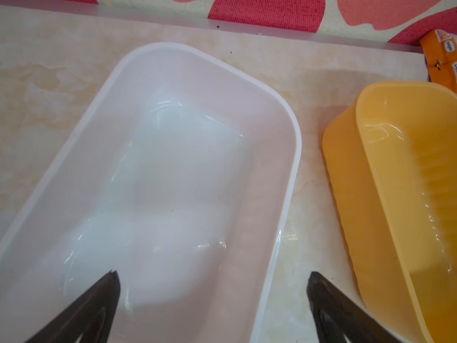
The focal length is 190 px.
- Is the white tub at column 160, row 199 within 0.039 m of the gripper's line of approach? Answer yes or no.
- No
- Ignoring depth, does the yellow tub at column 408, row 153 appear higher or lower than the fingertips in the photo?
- Higher
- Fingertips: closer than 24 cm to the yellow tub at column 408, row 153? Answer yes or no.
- No
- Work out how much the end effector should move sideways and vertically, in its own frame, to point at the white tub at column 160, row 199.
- Left by 5.1 cm and down by 2.5 cm
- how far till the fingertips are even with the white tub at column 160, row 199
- 10.2 cm
